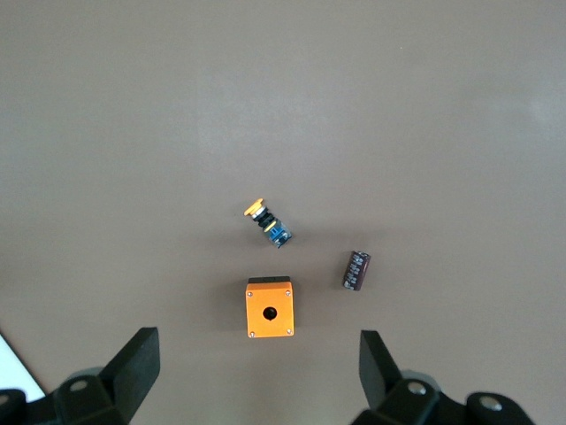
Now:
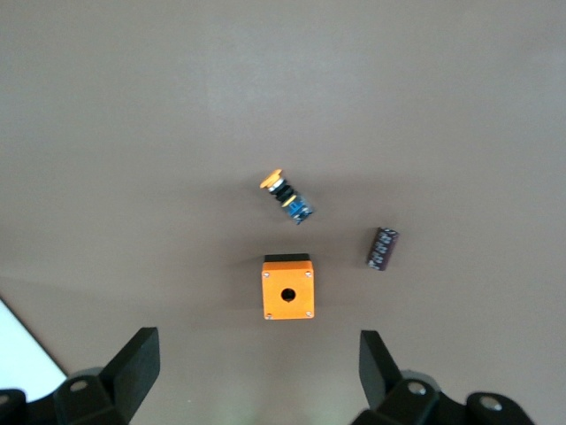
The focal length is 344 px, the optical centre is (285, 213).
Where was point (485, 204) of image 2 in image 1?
[447, 228]
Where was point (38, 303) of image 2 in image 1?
[30, 328]
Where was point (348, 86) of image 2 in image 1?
[321, 126]
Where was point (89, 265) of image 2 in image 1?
[83, 289]
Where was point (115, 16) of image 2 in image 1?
[120, 69]
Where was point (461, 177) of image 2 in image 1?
[423, 205]
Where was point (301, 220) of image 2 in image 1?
[281, 244]
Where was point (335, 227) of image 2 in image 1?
[313, 251]
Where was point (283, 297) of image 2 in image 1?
[265, 316]
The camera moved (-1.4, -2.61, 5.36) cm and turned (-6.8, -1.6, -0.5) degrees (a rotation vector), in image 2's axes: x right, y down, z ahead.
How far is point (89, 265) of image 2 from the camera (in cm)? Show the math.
In image 1: (83, 289)
Lens distortion: small
Without the rotation = (83, 289) rotated by (6.8, 1.6, 0.5) degrees = (99, 245)
Shift in y = 245 - 265 = -20 px
Pixels from centre = 245 - 213 = 32 px
Depth = (focal length * move down - pixels from centre * move ahead) / shift = (344 * (-2.61) - 32 * 5.36) / (-20) = (-897.84 - 171.52) / (-20) = -1069.36 / (-20) = 53.5 cm
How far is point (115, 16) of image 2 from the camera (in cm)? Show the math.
In image 1: (120, 69)
Lens distortion: small
Without the rotation = (120, 69) rotated by (6.8, 1.6, 0.5) degrees = (124, 19)
Shift in x = 124 - 115 = 9 px, too small to triangulate
Depth by eye: about 45.2 cm
